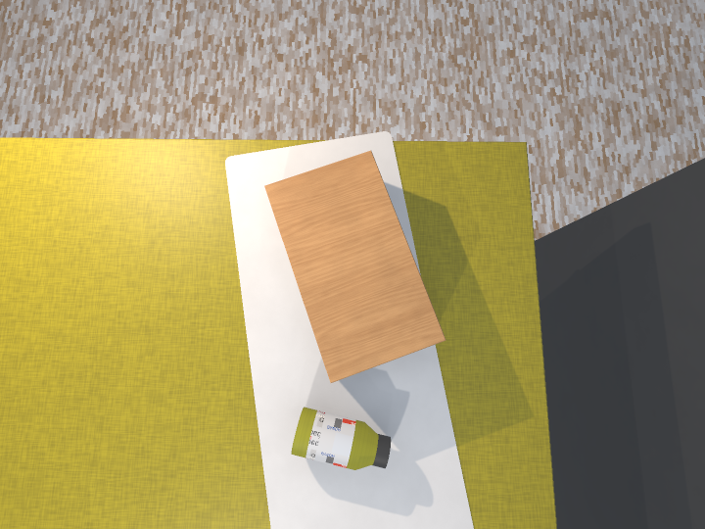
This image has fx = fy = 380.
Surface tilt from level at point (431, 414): 0°
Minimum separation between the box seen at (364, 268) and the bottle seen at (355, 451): 0.036 m
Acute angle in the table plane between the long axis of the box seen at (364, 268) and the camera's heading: 21°
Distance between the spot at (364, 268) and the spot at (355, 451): 0.177 m
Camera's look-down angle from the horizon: 80°
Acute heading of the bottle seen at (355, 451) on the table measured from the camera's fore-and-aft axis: 78°
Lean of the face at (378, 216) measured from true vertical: 90°
